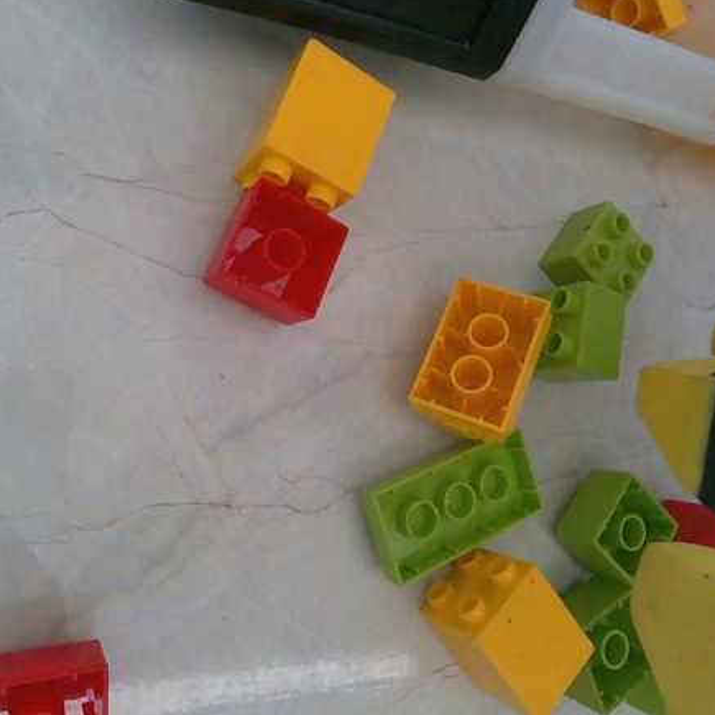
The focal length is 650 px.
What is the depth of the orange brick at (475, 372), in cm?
22.0
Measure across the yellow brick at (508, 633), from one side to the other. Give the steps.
Physical size: about 4.0 cm
Opposite edges: (464, 668), (557, 595)
Size in the image = sqrt((557 - 464)^2 + (668 - 595)^2) = 118 px
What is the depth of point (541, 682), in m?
0.20
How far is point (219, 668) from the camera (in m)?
0.19
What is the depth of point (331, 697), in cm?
20.5
